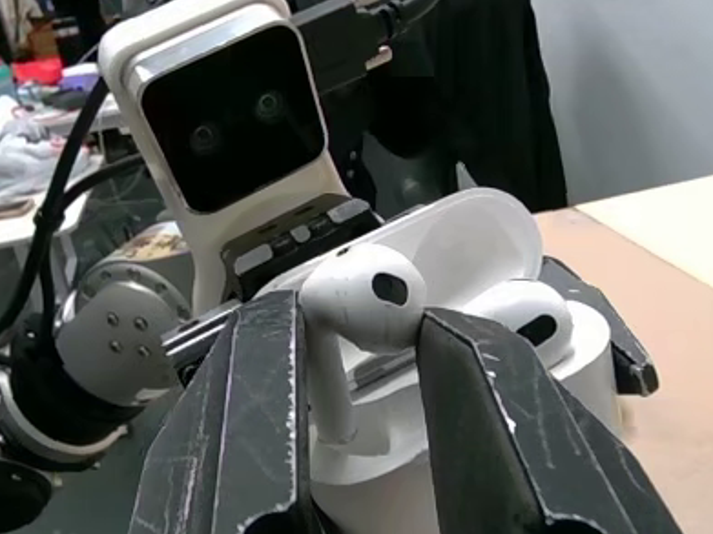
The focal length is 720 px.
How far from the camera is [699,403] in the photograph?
42.7 cm

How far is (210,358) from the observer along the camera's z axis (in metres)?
0.076

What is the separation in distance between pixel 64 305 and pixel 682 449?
0.323 meters

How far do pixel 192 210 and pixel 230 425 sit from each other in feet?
0.398

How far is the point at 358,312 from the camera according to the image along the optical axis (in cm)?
9.5

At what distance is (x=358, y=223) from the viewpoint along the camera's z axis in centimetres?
19.5

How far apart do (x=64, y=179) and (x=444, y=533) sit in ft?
0.679

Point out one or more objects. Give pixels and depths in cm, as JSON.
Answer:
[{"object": "earbud", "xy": [356, 301], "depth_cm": 9.5}]

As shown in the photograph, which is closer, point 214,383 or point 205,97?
point 214,383

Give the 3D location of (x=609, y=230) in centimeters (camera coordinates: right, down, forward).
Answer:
(23.5, -3.4, 68.6)

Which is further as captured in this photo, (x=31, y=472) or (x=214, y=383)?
(x=31, y=472)

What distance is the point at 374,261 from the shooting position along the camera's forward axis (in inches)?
3.86

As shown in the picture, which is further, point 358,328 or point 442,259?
point 442,259

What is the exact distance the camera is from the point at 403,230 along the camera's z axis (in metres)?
0.161

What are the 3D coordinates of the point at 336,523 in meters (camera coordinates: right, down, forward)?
(-0.003, 0.044, 0.122)

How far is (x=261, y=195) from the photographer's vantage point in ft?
0.608

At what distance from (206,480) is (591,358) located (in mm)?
83

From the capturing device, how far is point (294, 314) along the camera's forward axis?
88mm
